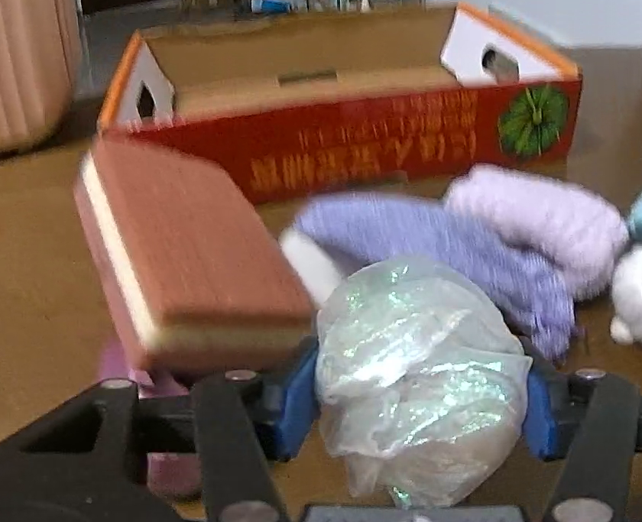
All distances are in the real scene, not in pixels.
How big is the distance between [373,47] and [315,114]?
0.247m

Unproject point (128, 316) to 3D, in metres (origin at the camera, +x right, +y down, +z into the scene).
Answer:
(-0.064, 0.019, 0.181)

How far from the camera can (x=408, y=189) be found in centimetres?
37.5

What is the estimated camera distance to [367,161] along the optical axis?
0.365 m

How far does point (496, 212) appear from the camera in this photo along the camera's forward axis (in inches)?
11.07

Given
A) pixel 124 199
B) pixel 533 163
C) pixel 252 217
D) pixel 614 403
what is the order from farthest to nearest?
pixel 533 163 > pixel 252 217 > pixel 124 199 > pixel 614 403

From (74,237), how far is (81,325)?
0.089 meters

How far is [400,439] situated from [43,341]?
0.769 ft

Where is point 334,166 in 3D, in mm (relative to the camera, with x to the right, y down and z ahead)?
(8, -60, 361)

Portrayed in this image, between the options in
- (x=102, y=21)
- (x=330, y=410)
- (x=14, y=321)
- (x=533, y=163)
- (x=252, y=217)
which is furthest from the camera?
(x=102, y=21)

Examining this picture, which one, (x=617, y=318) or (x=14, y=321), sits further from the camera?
(x=14, y=321)

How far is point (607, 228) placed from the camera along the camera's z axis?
261mm

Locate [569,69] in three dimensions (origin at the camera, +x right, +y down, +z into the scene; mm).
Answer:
(177, -138, 369)

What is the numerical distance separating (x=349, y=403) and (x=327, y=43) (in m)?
0.472

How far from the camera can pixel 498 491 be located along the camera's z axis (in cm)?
20.1

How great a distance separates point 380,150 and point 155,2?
4593 mm

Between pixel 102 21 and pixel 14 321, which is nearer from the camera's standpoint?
pixel 14 321

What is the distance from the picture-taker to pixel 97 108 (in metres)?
0.529

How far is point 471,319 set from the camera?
128 millimetres

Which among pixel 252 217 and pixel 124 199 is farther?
pixel 252 217

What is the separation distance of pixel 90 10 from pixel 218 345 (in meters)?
4.871

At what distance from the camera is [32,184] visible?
0.417 m

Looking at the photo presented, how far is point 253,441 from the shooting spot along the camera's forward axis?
83 millimetres
